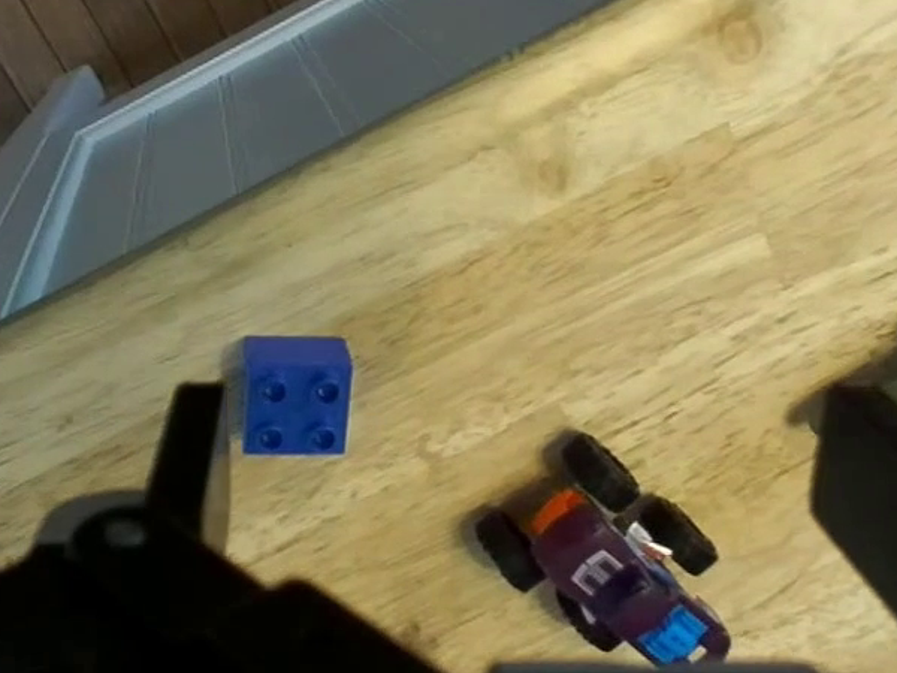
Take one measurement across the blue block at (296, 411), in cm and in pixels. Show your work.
Physical size: about 3.5 cm
Endpoints: (296, 337), (296, 453)
Apparent size = 453 - 337 = 116 px
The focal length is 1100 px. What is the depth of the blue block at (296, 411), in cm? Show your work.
Distance from the camera = focal length * physical size / apparent size = 1100 * 3.5 / 116 = 33.2 cm
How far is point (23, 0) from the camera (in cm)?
116.0
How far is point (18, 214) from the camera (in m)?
0.608
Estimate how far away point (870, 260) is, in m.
0.361
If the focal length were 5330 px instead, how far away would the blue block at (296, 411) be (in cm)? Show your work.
Distance from the camera = focal length * physical size / apparent size = 5330 * 3.5 / 116 = 160.8 cm
